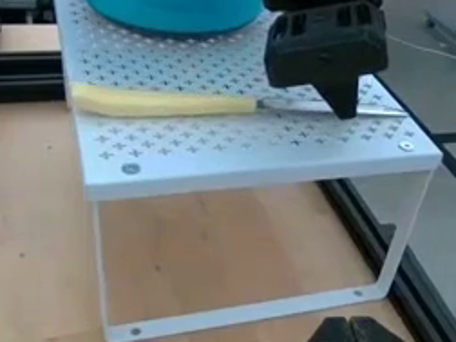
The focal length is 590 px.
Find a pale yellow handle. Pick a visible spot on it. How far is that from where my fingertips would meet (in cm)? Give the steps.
Where the fingertips would meet: pixel (345, 340), depth ≈ 10.9 cm
Pale yellow handle: pixel (114, 102), depth ≈ 33.8 cm
Forward = object depth − fingertip depth = 33.8 − 10.9 = 22.9 cm
Right of the fingertips ≈ -11.1 cm
Down from the fingertips ≈ -9.9 cm
Straight-line distance = √(forward² + right² + down²) = √(22.9² + (-11.1)² + (-9.9)²) = 27.3 cm
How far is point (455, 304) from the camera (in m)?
1.702
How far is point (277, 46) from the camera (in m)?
0.265
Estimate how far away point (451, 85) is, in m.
2.799
